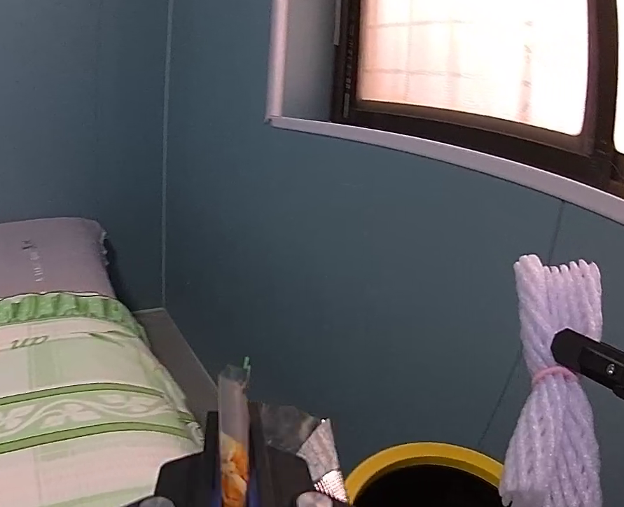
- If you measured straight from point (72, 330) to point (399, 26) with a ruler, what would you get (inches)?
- That's roughly 34 inches.
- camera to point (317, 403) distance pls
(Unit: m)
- Roughly 0.86 metres from the viewpoint.
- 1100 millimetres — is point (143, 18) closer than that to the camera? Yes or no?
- No.
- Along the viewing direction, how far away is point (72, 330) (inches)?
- Looks like 24 inches.
